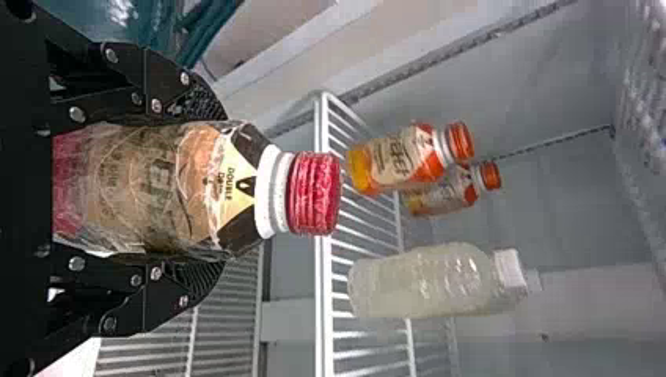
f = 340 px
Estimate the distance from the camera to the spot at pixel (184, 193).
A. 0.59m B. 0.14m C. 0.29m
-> B
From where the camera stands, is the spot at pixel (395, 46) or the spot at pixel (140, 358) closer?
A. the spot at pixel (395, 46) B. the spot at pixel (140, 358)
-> A
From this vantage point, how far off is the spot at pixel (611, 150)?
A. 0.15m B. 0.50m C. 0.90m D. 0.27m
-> B
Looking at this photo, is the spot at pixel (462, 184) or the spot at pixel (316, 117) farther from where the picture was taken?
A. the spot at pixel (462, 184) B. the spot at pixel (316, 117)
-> A
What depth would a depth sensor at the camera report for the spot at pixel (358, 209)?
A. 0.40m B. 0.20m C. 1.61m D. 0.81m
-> A
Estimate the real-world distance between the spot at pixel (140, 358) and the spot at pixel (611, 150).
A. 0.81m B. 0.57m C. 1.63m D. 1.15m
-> A
